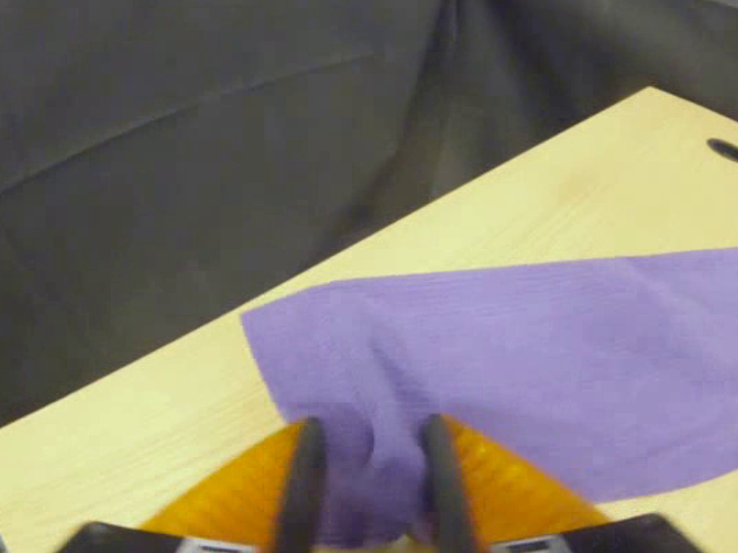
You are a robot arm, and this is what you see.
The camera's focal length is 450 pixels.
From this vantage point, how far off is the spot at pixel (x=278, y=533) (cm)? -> The distance between the lens and the spot at pixel (x=278, y=533) is 8.2 cm.
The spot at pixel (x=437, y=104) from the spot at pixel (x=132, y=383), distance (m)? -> The Euclidean distance from the spot at pixel (x=437, y=104) to the spot at pixel (x=132, y=383) measures 0.838 m.
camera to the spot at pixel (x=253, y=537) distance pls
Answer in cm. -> Along the camera's viewing axis, the spot at pixel (x=253, y=537) is 8.0 cm out.
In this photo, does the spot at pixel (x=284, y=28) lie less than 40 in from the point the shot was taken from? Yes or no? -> Yes
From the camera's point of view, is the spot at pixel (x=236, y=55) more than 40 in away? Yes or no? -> No
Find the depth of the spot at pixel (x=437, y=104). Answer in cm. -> From the lens, the spot at pixel (x=437, y=104) is about 84.0 cm away.
